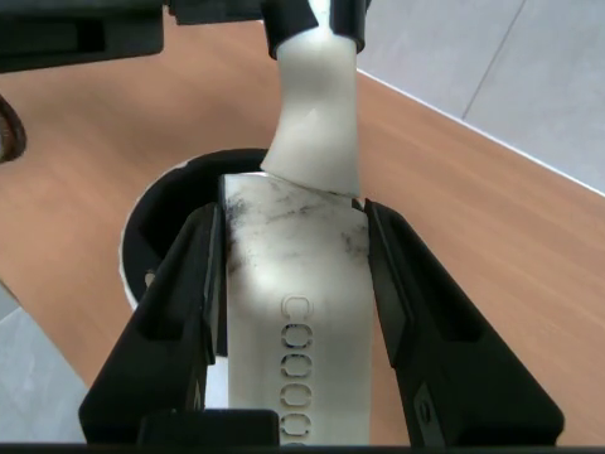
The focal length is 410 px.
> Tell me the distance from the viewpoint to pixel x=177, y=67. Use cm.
I'd estimate 69.5cm.
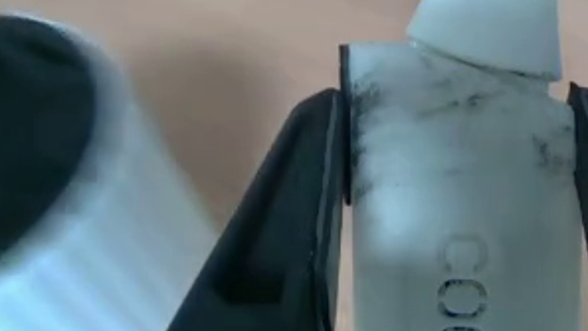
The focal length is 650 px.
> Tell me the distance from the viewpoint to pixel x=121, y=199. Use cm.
I'd estimate 26.8cm.
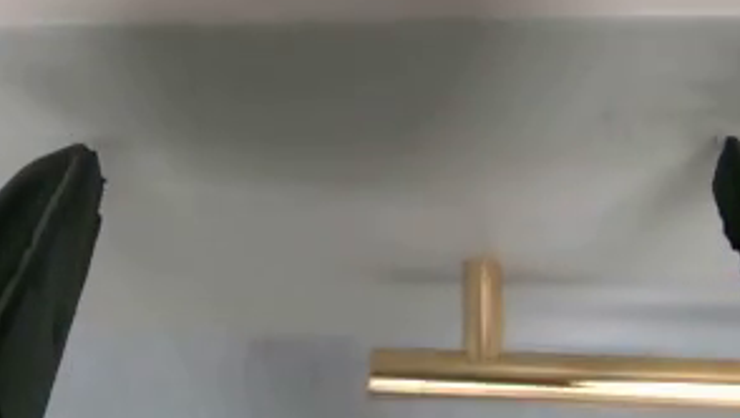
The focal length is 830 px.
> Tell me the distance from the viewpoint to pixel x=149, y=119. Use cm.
I'd estimate 12.8cm.
